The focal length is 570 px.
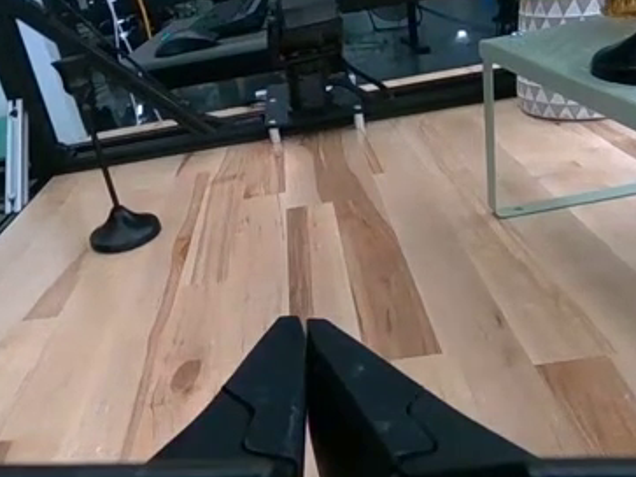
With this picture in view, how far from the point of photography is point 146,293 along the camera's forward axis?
0.448m

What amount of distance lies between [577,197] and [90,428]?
1.347ft

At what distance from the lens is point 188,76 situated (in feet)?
3.436

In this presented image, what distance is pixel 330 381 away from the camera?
82 mm

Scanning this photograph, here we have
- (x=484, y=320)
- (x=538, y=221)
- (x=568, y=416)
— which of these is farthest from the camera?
(x=538, y=221)

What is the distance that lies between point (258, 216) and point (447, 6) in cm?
73.7

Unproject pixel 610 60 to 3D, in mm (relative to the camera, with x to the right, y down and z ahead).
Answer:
(144, -89, 299)

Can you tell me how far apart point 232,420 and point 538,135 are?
61.8 centimetres

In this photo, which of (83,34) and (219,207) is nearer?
(219,207)

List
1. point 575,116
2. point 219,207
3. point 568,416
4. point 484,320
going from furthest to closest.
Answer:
1. point 575,116
2. point 219,207
3. point 484,320
4. point 568,416

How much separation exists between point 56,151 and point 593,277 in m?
0.658

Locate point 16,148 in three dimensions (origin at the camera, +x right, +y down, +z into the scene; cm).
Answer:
(-38.8, -11.6, 69.5)

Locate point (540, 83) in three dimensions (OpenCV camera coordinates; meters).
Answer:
(0.129, -0.091, 0.348)

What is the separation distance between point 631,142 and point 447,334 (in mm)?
339

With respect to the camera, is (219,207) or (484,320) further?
(219,207)

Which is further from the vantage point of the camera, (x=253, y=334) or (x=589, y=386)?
(x=253, y=334)

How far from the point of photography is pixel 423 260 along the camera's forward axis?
436 mm

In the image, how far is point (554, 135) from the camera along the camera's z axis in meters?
0.614

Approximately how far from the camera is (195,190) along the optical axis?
0.631 m

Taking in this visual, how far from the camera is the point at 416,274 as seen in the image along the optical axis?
0.420 m

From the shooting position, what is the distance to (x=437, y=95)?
75.9 centimetres

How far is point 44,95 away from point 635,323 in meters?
0.698

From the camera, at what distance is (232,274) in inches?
18.02
